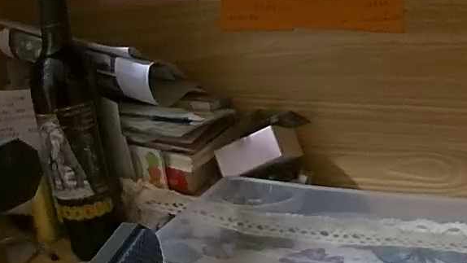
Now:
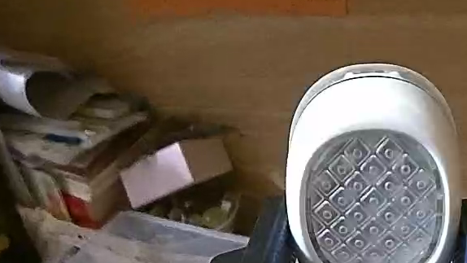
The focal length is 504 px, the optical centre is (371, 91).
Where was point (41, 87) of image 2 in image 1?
[152, 79]
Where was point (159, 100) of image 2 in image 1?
[242, 98]
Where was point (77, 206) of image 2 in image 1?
[177, 178]
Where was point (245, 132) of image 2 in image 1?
[315, 122]
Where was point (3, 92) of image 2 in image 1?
[124, 79]
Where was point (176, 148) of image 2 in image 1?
[268, 131]
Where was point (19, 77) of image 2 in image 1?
[144, 66]
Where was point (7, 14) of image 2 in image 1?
[100, 25]
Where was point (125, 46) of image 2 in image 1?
[216, 54]
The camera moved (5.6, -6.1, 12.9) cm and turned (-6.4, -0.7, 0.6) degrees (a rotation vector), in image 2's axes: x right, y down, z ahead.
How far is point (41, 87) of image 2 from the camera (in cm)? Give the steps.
Match in image 1: (152, 79)
Lens distortion: too large to triangulate
Estimated depth: about 36.0 cm
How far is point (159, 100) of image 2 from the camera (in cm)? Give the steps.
Match in image 1: (242, 98)
Lens distortion: too large to triangulate
Estimated depth: about 44.4 cm
